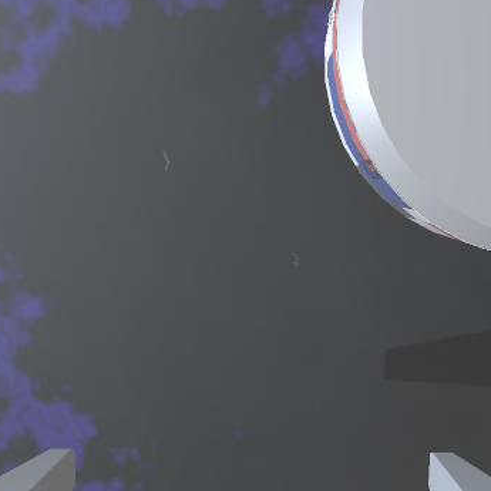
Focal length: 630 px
- the surface at (141,256) lateral side relative to the gripper: left
- fingertip-to-surface at (141,151) distance: 78mm
- forward distance from the jaw tips along the approach axis to the surface at (141,256): 46mm
- Tool tip up/down in camera frame to the surface at (141,256): up
